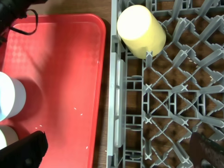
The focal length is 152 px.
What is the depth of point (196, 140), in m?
0.087
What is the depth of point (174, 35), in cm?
27.9
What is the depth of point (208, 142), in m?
0.076
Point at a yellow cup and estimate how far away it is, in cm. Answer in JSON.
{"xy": [141, 29], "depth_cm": 23.3}
